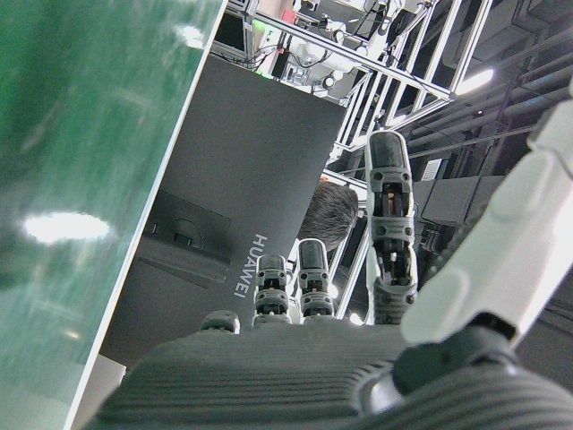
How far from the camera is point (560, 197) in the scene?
72 mm

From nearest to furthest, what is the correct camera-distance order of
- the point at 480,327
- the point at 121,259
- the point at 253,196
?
1. the point at 480,327
2. the point at 121,259
3. the point at 253,196

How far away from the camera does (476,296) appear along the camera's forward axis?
0.072 meters

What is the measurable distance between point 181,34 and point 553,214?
0.165 m

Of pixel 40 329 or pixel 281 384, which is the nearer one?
pixel 281 384

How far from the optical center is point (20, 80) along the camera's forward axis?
0.264ft

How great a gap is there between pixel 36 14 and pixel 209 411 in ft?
0.262

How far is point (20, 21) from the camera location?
2.94 inches

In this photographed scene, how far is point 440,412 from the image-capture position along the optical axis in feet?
0.197

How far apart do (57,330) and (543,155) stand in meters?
0.175

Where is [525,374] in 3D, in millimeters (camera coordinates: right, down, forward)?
(36, 24, 62)

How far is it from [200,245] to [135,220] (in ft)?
1.342

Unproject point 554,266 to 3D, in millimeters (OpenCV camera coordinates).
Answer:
(46, 8, 72)

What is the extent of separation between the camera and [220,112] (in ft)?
2.023

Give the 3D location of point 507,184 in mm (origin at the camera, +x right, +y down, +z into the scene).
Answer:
(41, -6, 78)

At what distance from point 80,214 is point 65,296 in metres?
0.039

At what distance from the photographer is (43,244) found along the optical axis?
121 millimetres

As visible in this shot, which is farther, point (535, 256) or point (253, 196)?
point (253, 196)

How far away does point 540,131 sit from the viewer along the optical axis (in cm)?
8.0

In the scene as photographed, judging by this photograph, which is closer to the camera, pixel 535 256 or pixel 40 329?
pixel 535 256

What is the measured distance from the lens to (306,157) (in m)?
0.612

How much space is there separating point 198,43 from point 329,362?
0.200 m

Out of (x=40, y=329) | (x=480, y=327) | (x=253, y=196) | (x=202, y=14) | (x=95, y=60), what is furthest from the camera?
(x=253, y=196)
